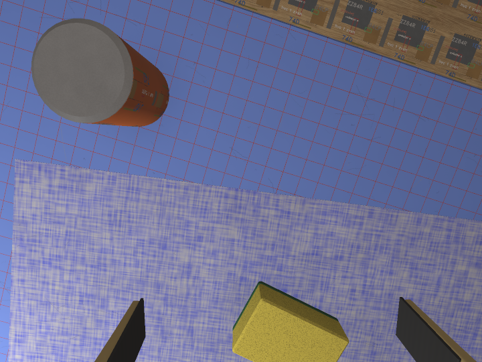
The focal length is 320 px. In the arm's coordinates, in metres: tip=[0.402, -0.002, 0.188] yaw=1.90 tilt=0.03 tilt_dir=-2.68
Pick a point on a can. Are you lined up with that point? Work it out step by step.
Can: at (96, 76)
Spot straight below the gripper: (248, 194)
Offset right in the image ≈ -0.103 m
Offset up in the image ≈ 0.100 m
Image right, in the arm's axes = (cos(yaw), sin(yaw)) = (cos(1.90), sin(1.90)) = (-0.323, 0.946)
Image up, in the arm's axes = (-sin(yaw), cos(yaw)) = (-0.946, -0.323)
Move = offset right × image right + offset up × image up = -0.103 × (-0.323, 0.946) + 0.100 × (-0.946, -0.323) = (-0.061, -0.130) m
Target = tip + move = (0.402, -0.002) + (-0.061, -0.130) = (0.341, -0.132) m
Distance to move = √((-0.061)² + (-0.130)²) = 0.144 m
Lined up (within 0.02 m)? 0.144 ≥ 0.02, so no
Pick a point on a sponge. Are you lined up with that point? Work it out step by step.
Sponge: at (286, 330)
Spot straight below the gripper: (248, 194)
Offset right in the image ≈ 0.039 m
Offset up in the image ≈ -0.132 m
Image right, in the arm's axes = (cos(yaw), sin(yaw)) = (cos(1.90), sin(1.90)) = (-0.323, 0.946)
Image up, in the arm's axes = (-sin(yaw), cos(yaw)) = (-0.946, -0.323)
Move = offset right × image right + offset up × image up = 0.039 × (-0.323, 0.946) + (-0.132) × (-0.946, -0.323) = (0.112, 0.080) m
Target = tip + move = (0.402, -0.002) + (0.112, 0.080) = (0.514, 0.078) m
Distance to move = √(0.112² + 0.080²) = 0.138 m
Lined up (within 0.02 m)? 0.138 ≥ 0.02, so no
